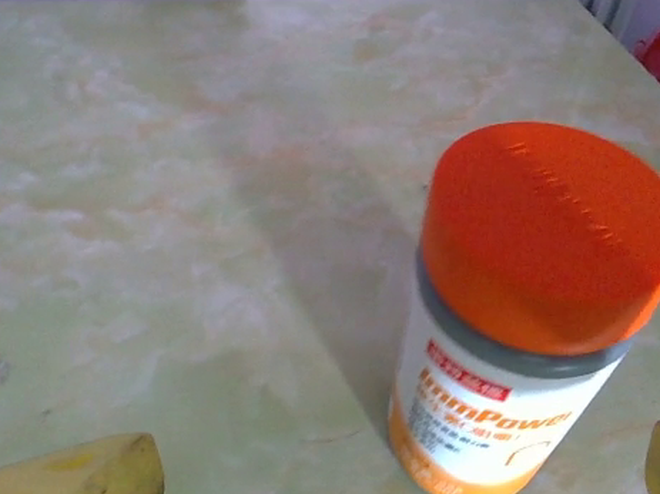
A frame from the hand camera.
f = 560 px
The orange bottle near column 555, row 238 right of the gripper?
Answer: yes
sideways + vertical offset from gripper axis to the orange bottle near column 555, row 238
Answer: right by 2.8 centimetres, then up by 2.9 centimetres
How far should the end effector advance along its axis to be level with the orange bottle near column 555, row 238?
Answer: 2.5 centimetres
